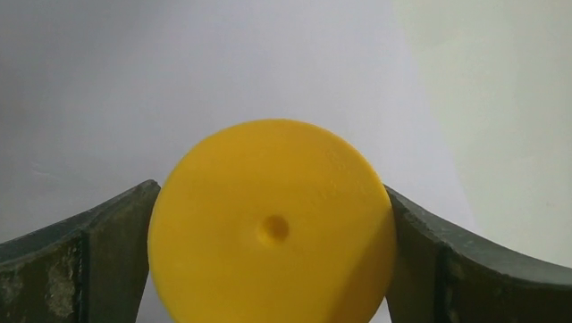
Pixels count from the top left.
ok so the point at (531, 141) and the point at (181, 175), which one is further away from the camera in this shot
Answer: the point at (531, 141)
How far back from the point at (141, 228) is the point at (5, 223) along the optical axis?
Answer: 51.0 cm
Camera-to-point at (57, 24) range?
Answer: 61.2 cm
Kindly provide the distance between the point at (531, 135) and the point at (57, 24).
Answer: 98.6 cm
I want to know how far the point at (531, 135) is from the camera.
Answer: 88.0 cm
